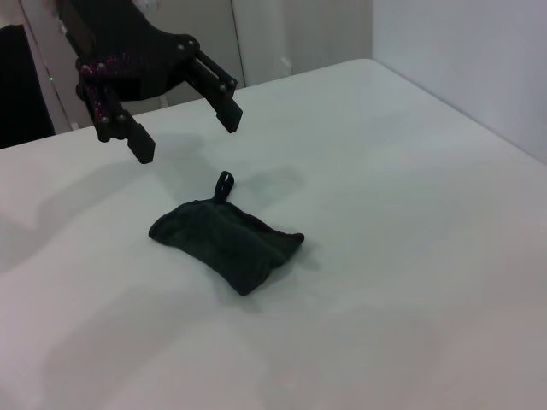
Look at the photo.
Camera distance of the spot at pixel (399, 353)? Close to 384 millimeters.
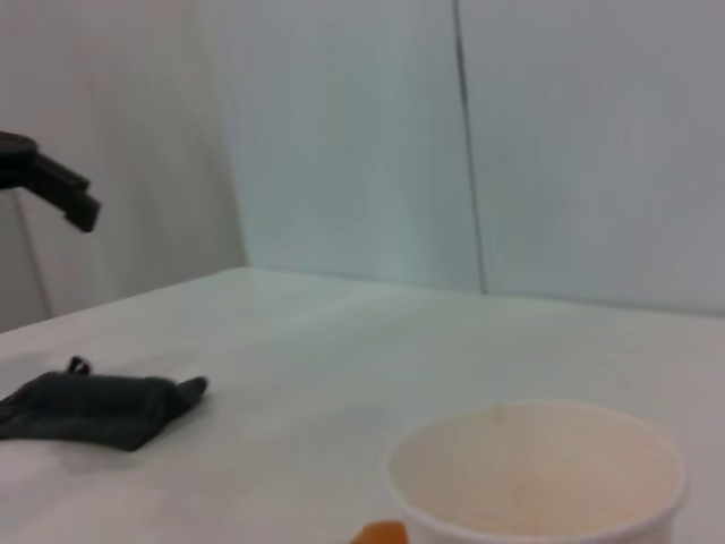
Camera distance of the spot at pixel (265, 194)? Close to 814 millimeters.
